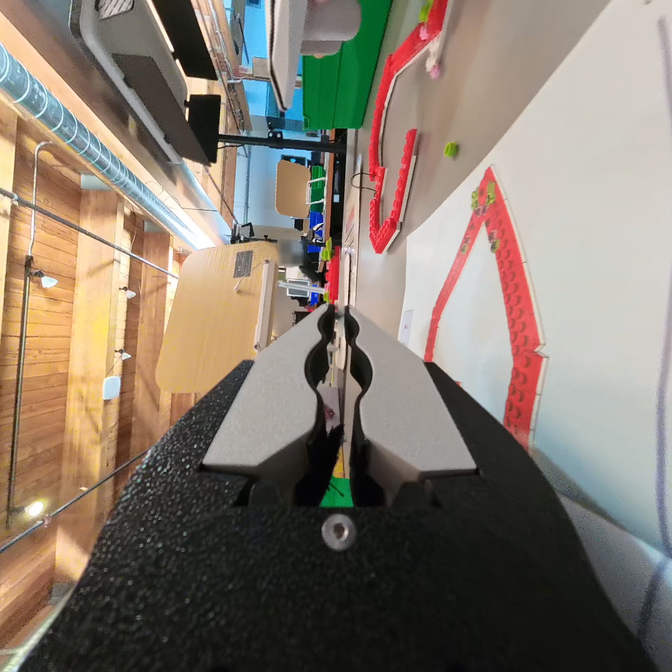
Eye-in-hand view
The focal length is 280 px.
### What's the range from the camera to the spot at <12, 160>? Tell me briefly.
205.6cm, roughly.

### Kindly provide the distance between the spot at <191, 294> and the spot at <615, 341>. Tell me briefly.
approx 68.3cm

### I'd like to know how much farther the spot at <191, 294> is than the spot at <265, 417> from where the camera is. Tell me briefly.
54.9cm farther.

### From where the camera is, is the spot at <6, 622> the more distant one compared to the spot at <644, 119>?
yes

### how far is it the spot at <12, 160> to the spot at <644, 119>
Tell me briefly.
Just about 337.6cm.

